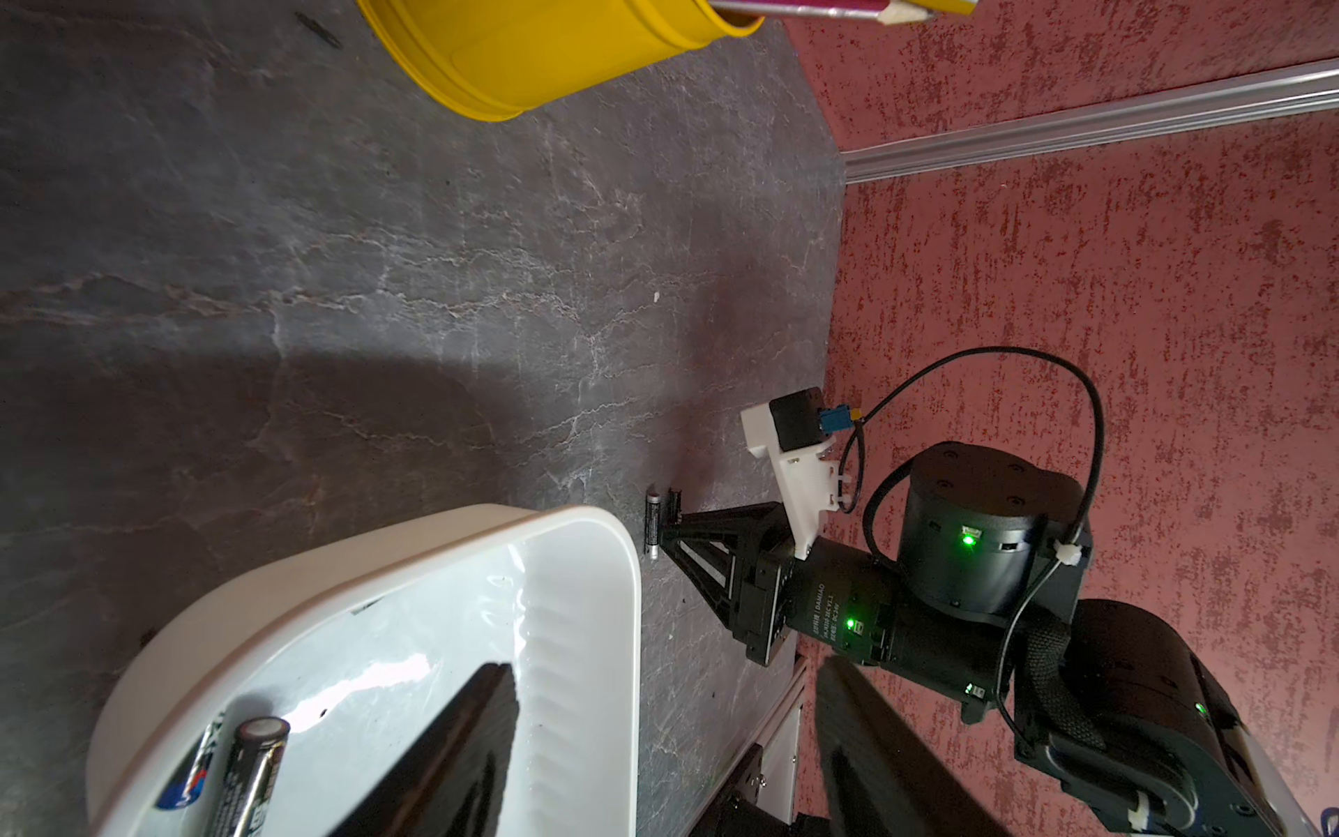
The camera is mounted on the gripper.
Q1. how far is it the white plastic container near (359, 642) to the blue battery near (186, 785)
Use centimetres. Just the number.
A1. 5.0

